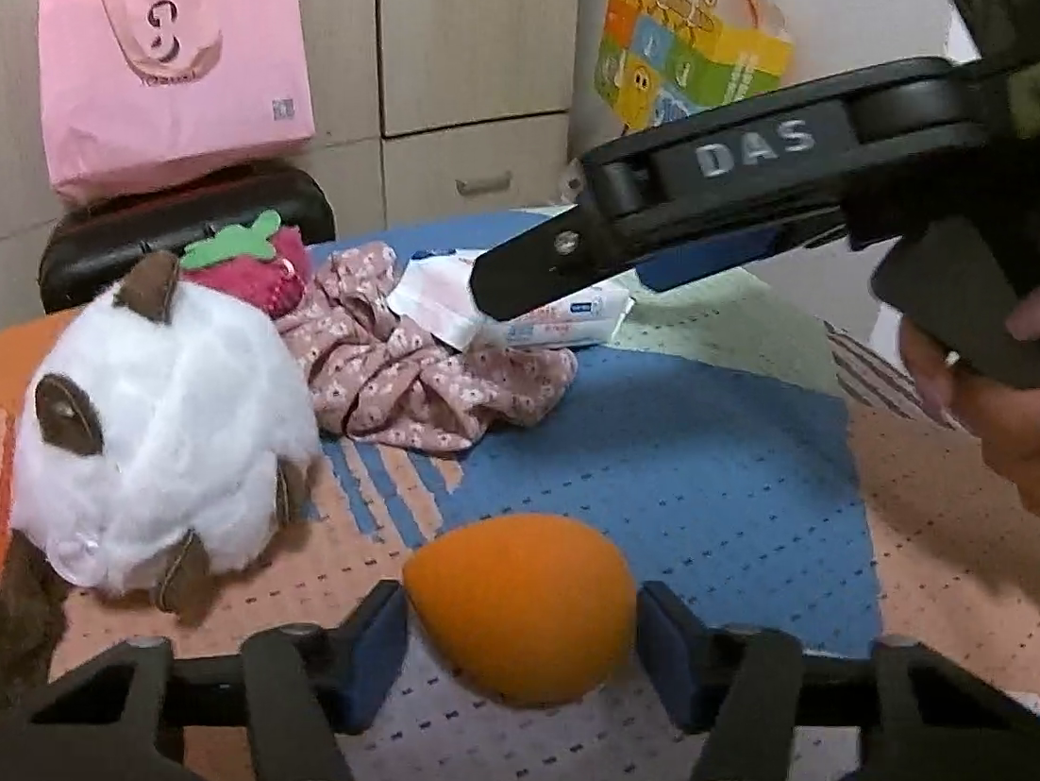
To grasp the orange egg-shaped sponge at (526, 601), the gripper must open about 4.2 centimeters.
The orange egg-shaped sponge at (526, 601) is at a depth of 12.9 centimeters.
